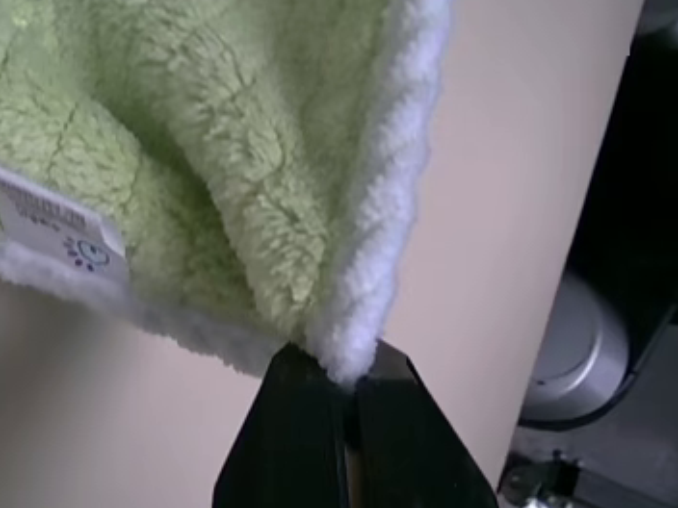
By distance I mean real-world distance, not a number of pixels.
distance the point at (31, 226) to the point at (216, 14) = 6 cm
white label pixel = (45, 220)
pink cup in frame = False
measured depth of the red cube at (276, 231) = Not in view
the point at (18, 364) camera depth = 17 cm
